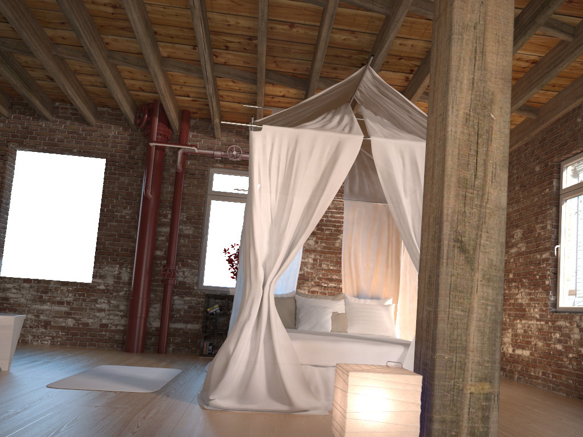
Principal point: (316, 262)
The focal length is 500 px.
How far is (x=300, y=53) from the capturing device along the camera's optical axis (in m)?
5.44

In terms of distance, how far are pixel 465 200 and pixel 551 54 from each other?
3844 mm

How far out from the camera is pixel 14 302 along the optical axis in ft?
22.2

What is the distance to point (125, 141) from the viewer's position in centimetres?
713

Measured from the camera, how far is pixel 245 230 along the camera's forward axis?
3.86 m

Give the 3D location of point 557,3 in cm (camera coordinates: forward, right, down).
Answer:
(401, 192, -207)

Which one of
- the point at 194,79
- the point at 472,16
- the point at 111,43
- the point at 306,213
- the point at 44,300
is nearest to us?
the point at 472,16

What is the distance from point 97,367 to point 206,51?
11.0 ft

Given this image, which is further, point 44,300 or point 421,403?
point 44,300

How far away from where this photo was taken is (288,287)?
5975mm

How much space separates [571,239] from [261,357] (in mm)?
3972

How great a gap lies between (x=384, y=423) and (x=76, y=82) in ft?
20.1

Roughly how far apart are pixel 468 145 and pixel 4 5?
4.55 metres

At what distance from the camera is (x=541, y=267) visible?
6.07m

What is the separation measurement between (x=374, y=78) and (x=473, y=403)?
9.33 feet

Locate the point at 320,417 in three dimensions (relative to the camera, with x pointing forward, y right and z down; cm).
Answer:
(343, 3, 107)

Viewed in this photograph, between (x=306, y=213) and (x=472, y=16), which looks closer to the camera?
(x=472, y=16)

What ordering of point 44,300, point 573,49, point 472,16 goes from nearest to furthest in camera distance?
point 472,16 < point 573,49 < point 44,300

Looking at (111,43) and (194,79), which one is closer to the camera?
(111,43)

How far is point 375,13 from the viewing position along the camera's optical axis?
4.70m

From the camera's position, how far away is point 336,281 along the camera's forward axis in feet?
24.0

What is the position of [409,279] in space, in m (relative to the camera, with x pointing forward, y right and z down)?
(5.53, 1.02, 0.19)

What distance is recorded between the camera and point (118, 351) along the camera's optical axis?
6650 mm
